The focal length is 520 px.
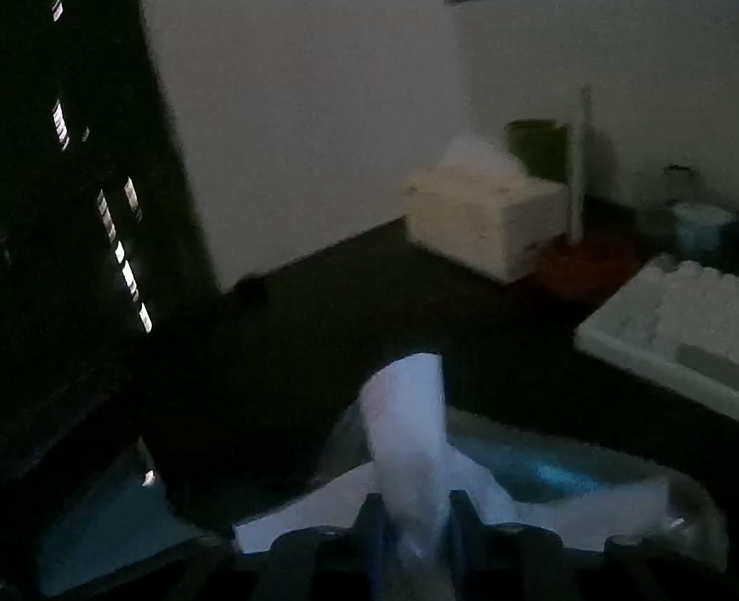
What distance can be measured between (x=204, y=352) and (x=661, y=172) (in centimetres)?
55.0

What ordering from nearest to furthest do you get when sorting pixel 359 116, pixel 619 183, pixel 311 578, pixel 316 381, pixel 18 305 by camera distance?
1. pixel 311 578
2. pixel 316 381
3. pixel 619 183
4. pixel 359 116
5. pixel 18 305

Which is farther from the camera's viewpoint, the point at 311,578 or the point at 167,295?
the point at 167,295

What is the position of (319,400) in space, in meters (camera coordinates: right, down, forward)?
(-0.036, 0.069, 0.369)

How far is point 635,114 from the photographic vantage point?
0.565 m

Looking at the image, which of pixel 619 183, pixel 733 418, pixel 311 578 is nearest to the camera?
pixel 311 578

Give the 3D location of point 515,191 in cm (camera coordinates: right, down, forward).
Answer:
(12.8, -10.0, 45.8)

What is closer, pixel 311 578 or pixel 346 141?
pixel 311 578

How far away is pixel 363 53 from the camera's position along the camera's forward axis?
2.765ft

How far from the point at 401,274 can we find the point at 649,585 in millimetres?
464

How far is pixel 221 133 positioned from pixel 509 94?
26.26 inches

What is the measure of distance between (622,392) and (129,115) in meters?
1.197

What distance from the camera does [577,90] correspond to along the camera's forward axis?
616 millimetres

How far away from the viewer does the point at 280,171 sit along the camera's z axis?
108.2 cm

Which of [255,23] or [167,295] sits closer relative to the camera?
[255,23]

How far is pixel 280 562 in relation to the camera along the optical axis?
0.075m

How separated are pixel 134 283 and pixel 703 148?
1.228 meters

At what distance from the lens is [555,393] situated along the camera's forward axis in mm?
333

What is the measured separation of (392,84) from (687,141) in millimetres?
486

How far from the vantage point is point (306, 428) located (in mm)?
346

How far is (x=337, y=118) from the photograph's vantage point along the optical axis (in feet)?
3.093

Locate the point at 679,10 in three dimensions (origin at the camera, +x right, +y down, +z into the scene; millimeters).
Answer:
(332, -341, 457)

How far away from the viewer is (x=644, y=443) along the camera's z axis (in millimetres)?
277
